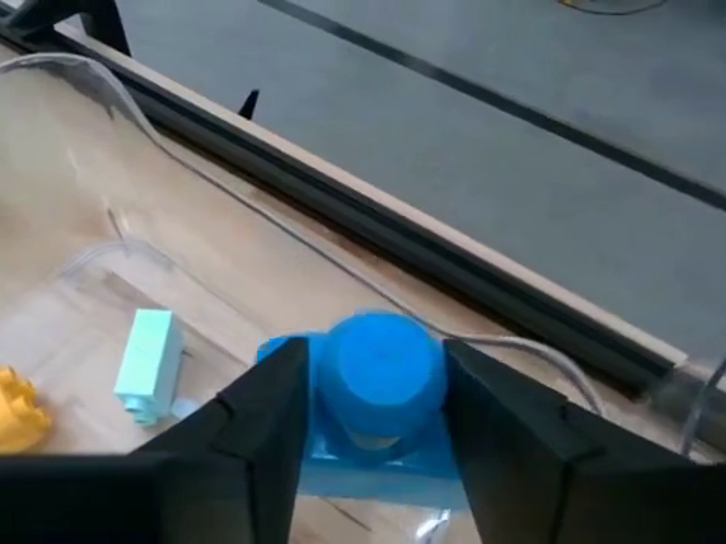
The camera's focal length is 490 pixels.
From the viewpoint of this photo, the blue block @ (372, 377) is 0.088 m away.
The spot at pixel (646, 342) lies at roughly 0.262 m from the camera.
Relative to the camera, the spot at pixel (516, 123) sits at a depth of 1.781 m.
